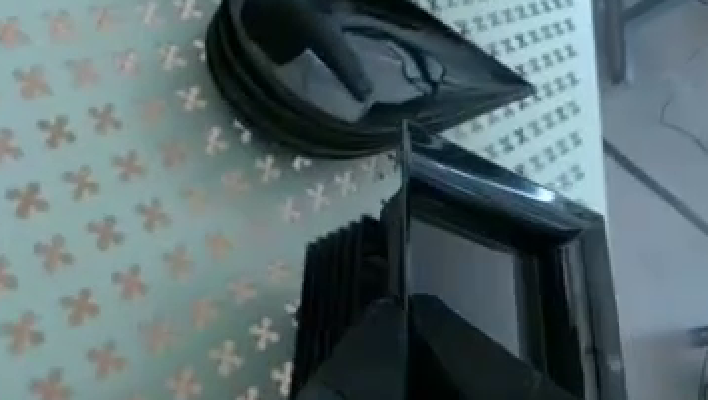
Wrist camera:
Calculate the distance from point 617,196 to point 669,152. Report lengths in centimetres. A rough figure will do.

About 63 centimetres.

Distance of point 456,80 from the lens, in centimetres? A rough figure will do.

Around 18 centimetres.

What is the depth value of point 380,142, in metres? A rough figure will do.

I'd estimate 0.16 metres.

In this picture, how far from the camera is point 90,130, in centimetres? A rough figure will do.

Maybe 13 centimetres.

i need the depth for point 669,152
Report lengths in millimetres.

Around 2894 millimetres.

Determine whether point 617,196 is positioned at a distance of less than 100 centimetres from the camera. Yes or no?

no

